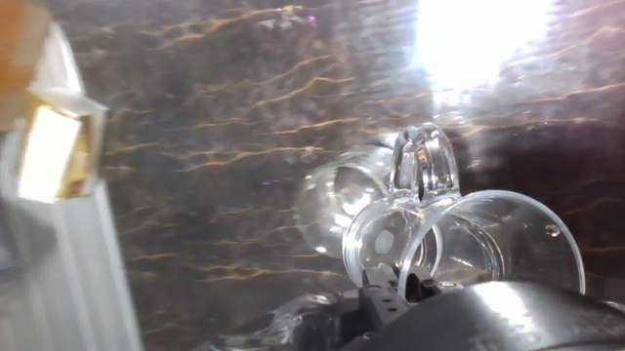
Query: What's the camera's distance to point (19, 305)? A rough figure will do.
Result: ~71 centimetres
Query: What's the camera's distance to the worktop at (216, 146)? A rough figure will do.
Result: ~52 centimetres
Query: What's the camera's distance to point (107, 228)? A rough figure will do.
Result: ~61 centimetres
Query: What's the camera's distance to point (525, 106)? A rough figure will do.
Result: ~40 centimetres
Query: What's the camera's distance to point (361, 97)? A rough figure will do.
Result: ~45 centimetres
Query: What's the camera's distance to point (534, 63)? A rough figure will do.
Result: ~39 centimetres
